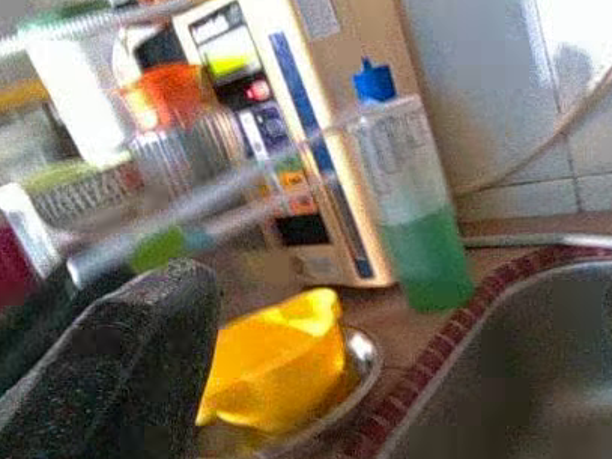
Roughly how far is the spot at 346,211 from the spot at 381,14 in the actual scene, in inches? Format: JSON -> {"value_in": 7.0}
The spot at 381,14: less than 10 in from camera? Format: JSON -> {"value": false}
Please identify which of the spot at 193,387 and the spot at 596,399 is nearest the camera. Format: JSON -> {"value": "spot at 193,387"}
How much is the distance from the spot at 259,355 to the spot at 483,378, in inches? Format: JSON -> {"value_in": 6.8}
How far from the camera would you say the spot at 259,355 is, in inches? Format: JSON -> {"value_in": 17.9}
